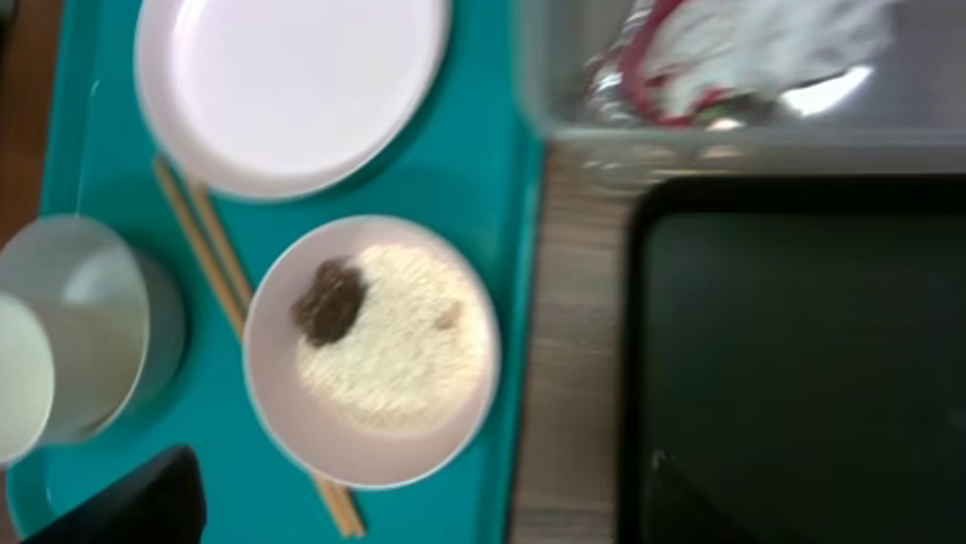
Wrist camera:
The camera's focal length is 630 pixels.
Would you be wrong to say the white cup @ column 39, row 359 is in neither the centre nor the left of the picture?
yes

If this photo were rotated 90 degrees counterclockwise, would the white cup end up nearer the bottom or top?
bottom

